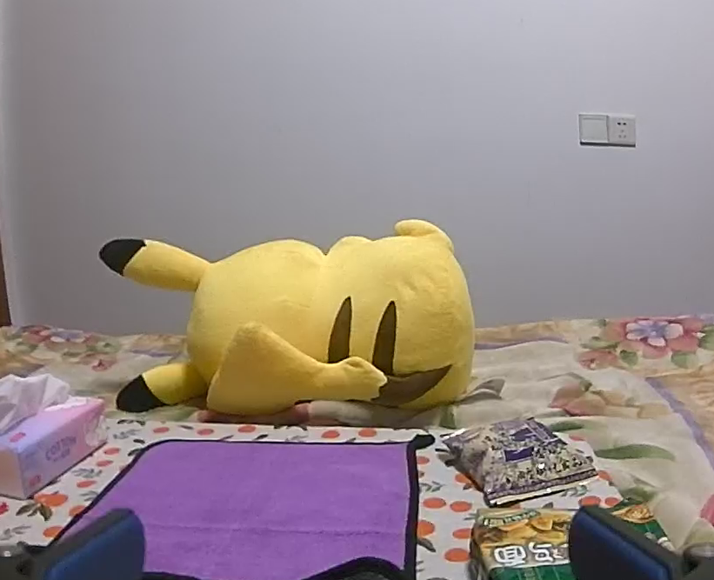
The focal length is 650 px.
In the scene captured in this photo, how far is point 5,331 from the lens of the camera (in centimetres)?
112.2

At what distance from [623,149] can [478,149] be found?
0.426m

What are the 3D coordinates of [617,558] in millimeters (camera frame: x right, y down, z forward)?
(46, 46, 100)

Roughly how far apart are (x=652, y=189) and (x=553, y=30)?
53.9cm

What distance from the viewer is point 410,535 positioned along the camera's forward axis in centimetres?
47.6

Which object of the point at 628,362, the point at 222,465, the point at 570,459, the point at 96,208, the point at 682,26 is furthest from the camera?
the point at 96,208

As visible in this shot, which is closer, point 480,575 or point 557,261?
point 480,575

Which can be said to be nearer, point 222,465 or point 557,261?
point 222,465

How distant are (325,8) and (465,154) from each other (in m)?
0.596

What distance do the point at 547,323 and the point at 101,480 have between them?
80.8 cm

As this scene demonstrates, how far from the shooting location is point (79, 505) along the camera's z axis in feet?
1.739

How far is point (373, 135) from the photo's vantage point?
5.960 ft

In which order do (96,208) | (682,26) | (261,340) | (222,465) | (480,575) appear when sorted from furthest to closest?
(96,208) → (682,26) → (261,340) → (222,465) → (480,575)

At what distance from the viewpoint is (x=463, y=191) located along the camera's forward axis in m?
1.809

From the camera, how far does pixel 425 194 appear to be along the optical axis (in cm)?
182.3

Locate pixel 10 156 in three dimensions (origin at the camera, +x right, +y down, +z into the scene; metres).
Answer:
(-1.186, -0.490, 1.968)

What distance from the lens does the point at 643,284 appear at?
1777 millimetres

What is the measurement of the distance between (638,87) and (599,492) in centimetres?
152.0

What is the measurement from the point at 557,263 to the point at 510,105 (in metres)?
0.473

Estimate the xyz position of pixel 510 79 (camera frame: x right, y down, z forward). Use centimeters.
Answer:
(43.3, -60.7, 174.0)

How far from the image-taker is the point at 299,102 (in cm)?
182.6

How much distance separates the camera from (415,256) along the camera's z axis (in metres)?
0.815
